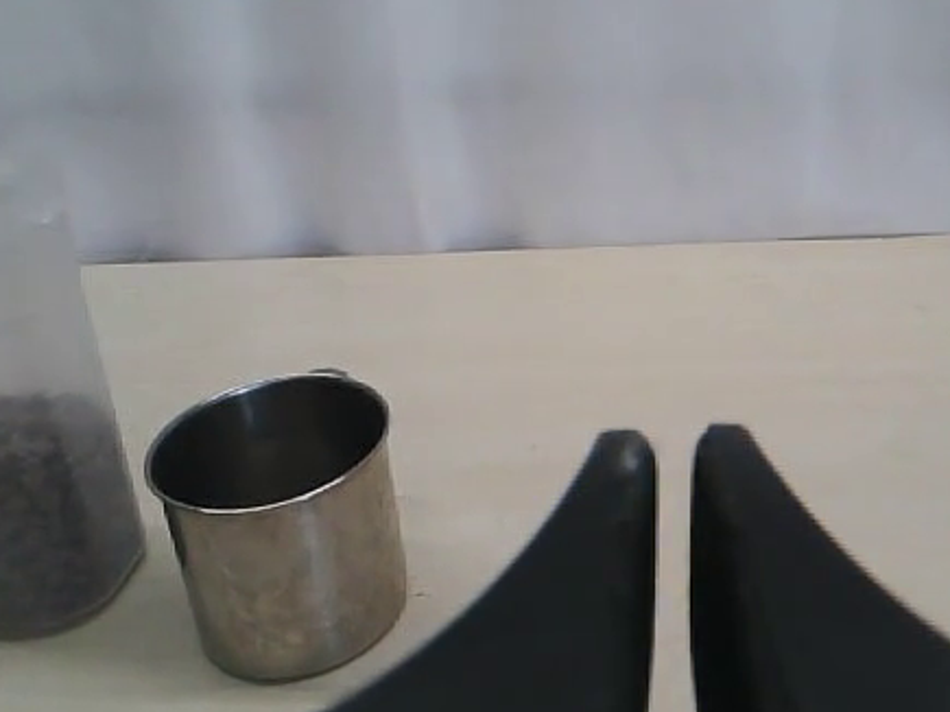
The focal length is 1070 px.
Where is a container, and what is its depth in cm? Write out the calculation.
Pixel: (38, 509)
Edges: (41, 167), (41, 634)
Span in the image = 634 - 167 = 467 px
Physical span ≈ 18.2 cm
Depth = focal length × physical span / span in the image = 1070 × 18.2 / 467 = 41.7 cm
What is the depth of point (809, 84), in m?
0.699
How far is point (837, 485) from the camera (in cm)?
49.7
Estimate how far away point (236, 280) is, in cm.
71.7
